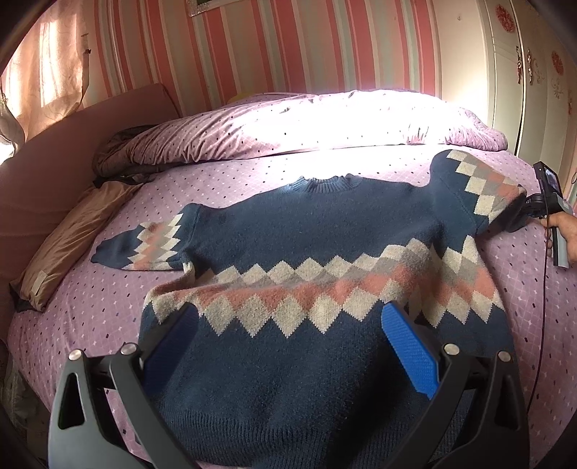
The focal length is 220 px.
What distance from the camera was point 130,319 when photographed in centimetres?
29.8

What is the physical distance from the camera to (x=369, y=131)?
69.2 centimetres

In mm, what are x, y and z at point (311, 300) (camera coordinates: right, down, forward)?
(26, 76, 260)

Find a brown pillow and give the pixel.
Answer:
[68,245]

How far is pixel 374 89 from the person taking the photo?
1.311 metres

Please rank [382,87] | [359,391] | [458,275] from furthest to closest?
[382,87] → [458,275] → [359,391]

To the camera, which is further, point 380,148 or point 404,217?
point 380,148

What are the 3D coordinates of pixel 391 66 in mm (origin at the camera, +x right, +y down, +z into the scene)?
(759, -1267, 1153)

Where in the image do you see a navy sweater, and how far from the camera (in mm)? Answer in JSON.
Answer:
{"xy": [295, 231], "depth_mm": 411}

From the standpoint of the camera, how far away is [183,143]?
757mm

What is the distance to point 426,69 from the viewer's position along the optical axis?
3.585 feet

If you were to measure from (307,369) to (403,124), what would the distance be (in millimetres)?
845

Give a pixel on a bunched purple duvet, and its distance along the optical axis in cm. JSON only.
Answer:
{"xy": [324, 122], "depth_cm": 70.5}

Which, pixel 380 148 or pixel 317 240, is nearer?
pixel 317 240

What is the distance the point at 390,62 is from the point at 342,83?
43.4 cm

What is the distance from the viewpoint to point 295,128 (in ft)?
2.339

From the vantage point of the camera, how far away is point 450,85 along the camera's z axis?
102.8 centimetres

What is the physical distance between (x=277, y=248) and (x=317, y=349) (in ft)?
0.675

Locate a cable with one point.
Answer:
[542,346]

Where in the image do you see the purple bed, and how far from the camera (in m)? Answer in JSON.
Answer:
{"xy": [108, 310], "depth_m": 0.313}

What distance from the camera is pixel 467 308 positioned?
224 mm

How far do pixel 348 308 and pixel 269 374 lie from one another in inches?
4.40
